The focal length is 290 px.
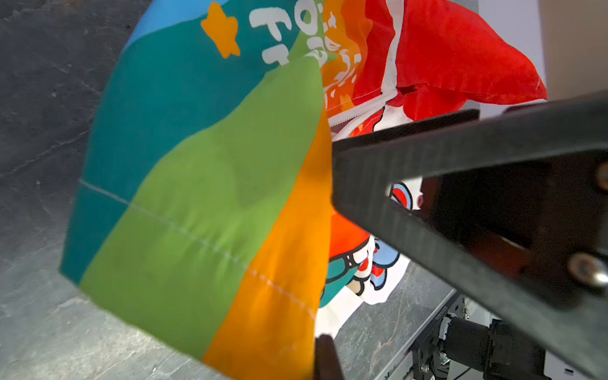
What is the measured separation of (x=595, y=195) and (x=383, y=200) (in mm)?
49

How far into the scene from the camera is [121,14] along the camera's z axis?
156mm

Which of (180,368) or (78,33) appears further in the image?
(180,368)

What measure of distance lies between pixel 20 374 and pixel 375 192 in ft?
0.581

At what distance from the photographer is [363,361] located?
334 millimetres

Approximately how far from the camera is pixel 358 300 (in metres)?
0.266

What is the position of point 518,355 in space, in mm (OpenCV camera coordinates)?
(280, 202, 392)

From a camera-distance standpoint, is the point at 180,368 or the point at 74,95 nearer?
the point at 74,95

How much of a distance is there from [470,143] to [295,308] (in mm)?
59

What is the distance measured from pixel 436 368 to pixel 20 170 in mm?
537

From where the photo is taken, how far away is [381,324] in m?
0.359

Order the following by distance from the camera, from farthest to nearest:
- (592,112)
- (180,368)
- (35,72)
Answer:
(180,368) → (35,72) → (592,112)

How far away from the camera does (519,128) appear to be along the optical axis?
0.071 metres

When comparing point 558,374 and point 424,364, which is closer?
point 558,374

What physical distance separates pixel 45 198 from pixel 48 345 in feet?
0.216

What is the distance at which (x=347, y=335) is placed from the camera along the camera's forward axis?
0.310m

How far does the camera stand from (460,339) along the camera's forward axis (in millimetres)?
456

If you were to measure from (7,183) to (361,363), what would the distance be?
1.108 ft

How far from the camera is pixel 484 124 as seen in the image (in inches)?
2.89

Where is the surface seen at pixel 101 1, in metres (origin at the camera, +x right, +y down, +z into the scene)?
(-0.105, -0.091, 0.150)

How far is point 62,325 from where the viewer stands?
0.469ft

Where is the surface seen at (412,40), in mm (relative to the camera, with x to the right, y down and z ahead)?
(110, -143, 303)

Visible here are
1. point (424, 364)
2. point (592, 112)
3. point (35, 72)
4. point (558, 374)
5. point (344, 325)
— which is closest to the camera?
point (592, 112)
